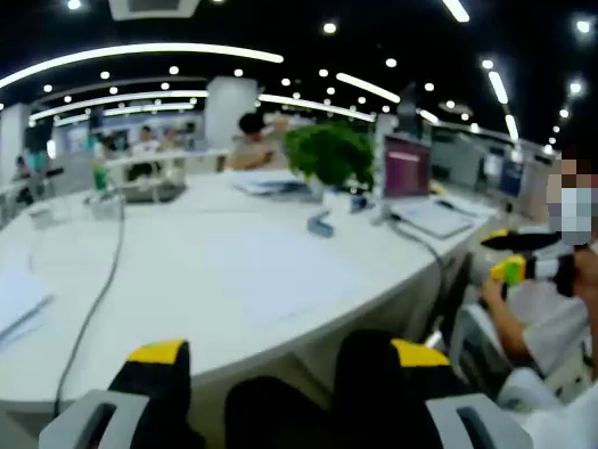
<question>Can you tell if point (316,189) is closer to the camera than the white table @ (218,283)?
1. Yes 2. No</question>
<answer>2. No</answer>
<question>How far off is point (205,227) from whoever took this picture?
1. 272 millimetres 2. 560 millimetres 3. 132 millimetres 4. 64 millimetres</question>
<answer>2. 560 millimetres</answer>
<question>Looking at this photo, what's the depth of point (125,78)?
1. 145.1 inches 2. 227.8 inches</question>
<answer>1. 145.1 inches</answer>
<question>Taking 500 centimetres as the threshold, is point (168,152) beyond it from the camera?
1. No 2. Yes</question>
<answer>1. No</answer>
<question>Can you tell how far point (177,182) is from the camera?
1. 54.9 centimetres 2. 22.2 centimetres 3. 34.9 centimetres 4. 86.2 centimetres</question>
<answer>4. 86.2 centimetres</answer>
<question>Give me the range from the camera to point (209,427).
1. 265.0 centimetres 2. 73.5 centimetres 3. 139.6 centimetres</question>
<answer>2. 73.5 centimetres</answer>
